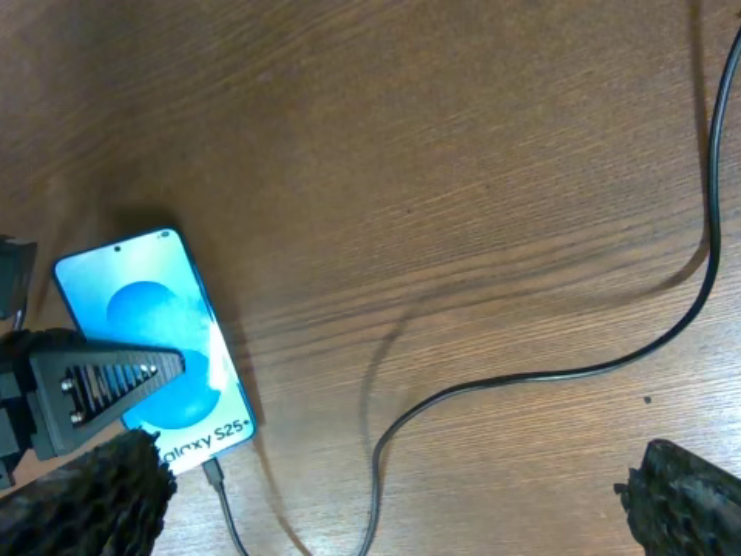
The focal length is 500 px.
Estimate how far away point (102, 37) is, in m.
0.32
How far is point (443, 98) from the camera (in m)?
0.28
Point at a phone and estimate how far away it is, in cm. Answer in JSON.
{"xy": [131, 288], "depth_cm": 31.7}
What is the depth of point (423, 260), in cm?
30.0
